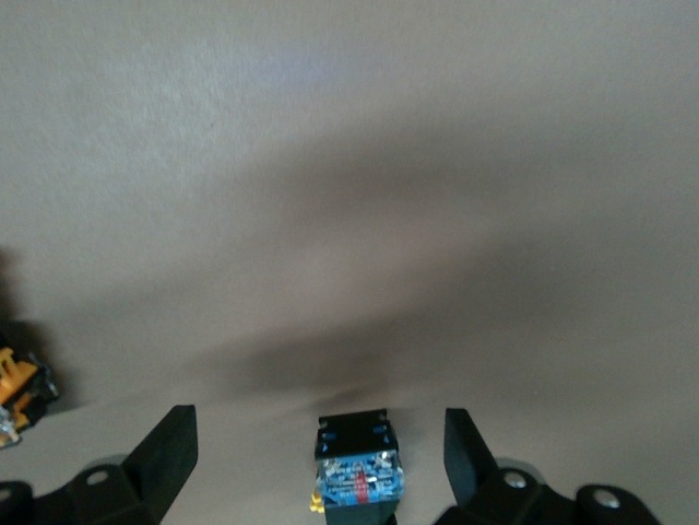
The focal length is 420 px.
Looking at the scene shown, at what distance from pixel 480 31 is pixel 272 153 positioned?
0.089 meters

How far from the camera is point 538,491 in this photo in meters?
0.101

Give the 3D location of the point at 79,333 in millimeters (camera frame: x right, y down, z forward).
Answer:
(-116, 29, 178)

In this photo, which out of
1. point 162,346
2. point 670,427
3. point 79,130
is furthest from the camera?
point 670,427

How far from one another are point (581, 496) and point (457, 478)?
0.040 m

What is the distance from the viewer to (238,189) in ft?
0.541

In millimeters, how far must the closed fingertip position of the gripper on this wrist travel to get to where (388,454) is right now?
31

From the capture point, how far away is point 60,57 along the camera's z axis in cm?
15.0

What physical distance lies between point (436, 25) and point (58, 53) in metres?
0.136

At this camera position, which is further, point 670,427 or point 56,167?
point 670,427

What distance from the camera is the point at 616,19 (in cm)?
15.6

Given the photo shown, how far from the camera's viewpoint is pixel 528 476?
4.11 inches

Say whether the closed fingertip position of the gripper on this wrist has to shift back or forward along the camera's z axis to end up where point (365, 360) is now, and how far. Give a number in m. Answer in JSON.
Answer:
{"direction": "forward", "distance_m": 0.023}

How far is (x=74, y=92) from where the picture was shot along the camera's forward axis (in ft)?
0.503

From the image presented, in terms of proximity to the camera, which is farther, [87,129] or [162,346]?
[162,346]

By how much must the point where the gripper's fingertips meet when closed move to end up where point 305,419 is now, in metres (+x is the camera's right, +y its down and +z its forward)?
(-0.011, 0.011, 0.030)

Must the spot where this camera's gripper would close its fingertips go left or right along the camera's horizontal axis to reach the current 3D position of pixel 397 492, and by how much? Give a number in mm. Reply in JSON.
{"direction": "right", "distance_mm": 29}

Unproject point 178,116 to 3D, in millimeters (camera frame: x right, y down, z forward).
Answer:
(-65, -55, 157)

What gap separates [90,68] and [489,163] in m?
0.153

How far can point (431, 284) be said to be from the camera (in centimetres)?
17.9

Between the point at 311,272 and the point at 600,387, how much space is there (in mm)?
145

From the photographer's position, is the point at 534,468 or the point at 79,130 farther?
the point at 534,468

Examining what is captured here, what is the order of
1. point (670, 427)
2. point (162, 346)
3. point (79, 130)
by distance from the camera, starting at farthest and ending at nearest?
point (670, 427)
point (162, 346)
point (79, 130)

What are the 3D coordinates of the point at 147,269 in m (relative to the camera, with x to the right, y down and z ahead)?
(-0.083, 0.002, 0.172)

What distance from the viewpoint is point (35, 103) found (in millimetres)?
154

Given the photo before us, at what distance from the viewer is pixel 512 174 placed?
0.554 ft

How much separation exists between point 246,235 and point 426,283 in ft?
0.253
